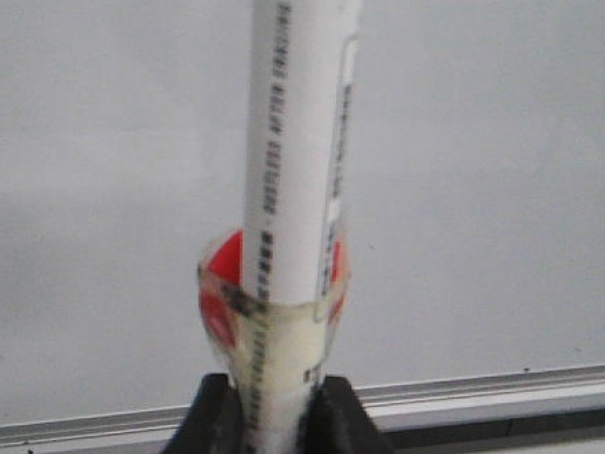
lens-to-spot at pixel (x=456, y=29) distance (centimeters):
17.3
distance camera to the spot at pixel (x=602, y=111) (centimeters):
19.4
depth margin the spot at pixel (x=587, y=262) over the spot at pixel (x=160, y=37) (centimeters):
6.6
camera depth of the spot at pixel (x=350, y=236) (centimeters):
20.2
